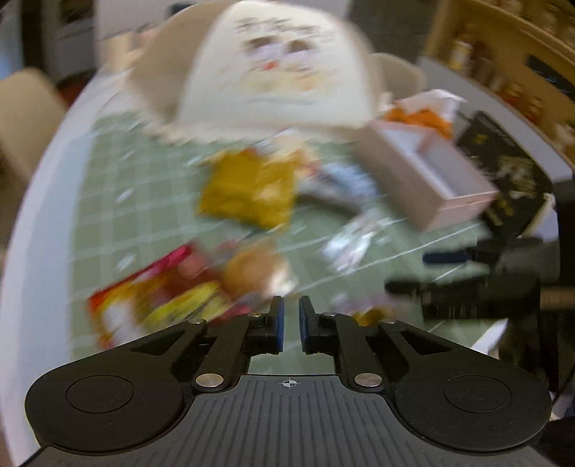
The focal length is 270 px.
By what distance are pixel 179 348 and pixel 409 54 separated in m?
1.756

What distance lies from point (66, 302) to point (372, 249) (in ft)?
1.129

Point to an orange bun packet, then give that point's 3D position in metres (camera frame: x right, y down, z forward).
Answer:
(255, 266), at (-0.030, 0.025, 0.245)

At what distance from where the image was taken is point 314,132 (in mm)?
446

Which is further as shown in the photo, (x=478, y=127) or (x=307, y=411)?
(x=478, y=127)

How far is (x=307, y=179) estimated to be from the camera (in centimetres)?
33.1

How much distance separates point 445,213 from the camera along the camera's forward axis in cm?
33.2

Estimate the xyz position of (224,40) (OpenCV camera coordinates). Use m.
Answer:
(-0.109, -0.333, 0.355)

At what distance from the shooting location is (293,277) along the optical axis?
0.881 feet

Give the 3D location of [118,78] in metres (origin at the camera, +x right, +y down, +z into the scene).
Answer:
(-0.496, -0.466, 0.564)

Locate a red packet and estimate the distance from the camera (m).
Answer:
[151,298], 0.205 m

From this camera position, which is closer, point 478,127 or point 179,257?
point 179,257

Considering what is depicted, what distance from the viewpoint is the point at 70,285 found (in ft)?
0.676

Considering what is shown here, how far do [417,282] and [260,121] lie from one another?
0.351 meters

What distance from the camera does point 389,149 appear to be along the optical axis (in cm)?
37.1

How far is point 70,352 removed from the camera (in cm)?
16.7

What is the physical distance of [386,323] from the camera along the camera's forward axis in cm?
9.0

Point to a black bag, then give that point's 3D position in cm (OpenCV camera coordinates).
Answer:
[510, 169], at (40.3, -12.6, 35.5)

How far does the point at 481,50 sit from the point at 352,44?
1.248 metres

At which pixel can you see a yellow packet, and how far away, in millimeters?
(248, 190), 286 millimeters
